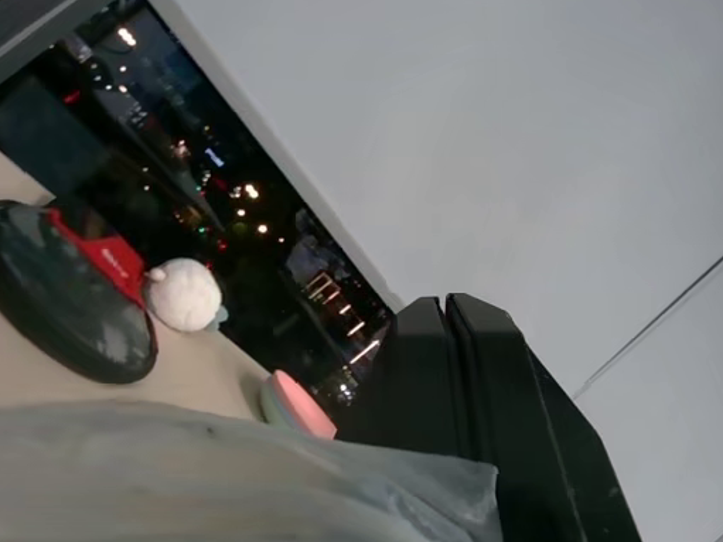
(1) how far away is point [382, 241] from the camera in this shot
[centimetres]
Solution: 101.5
(2) how far away is point [146, 510] from the camera in this shot
[centimetres]
Solution: 7.1
(3) how far away is point [283, 24] from the camera in this shot
[centimetres]
Solution: 83.3
(4) how far away is point [426, 365] from the camera in this shot
[centimetres]
Solution: 7.5
